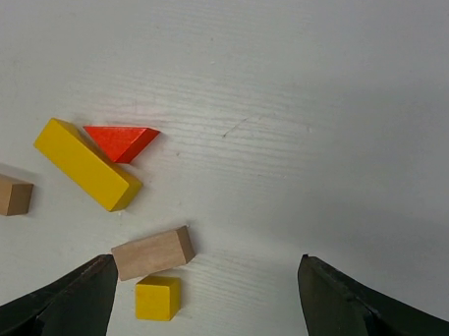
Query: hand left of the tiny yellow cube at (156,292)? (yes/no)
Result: No
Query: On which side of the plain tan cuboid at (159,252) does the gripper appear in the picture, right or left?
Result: right
